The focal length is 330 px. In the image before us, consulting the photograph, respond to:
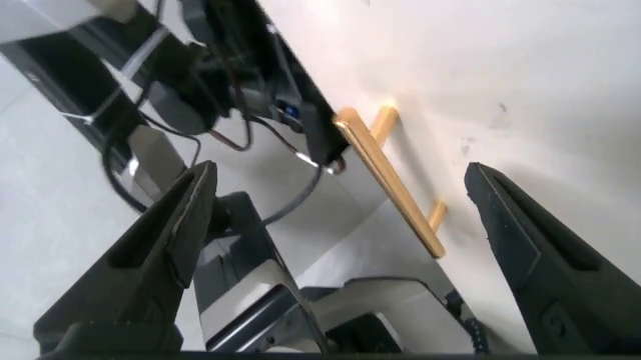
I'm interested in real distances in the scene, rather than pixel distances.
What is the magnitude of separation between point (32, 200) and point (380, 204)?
83.6 cm

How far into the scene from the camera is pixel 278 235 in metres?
0.912

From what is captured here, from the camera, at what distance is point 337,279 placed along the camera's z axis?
934 mm

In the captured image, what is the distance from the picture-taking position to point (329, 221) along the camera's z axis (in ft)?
3.138

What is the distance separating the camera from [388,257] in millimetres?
881

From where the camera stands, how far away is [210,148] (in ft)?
2.319

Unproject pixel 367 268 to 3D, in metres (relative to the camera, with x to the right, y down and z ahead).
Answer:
(0.135, 0.245, 0.898)

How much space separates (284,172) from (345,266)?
13.34 inches

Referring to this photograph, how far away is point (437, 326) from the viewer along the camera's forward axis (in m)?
0.503

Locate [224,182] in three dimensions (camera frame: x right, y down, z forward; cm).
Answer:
(-21.8, 0.7, 76.9)

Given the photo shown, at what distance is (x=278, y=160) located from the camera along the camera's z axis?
78.3cm

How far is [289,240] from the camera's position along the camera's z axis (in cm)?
93.6

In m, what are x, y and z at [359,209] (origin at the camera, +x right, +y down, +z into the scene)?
(0.122, 0.089, 0.975)

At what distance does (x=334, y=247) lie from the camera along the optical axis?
3.315 ft

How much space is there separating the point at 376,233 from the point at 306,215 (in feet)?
0.685
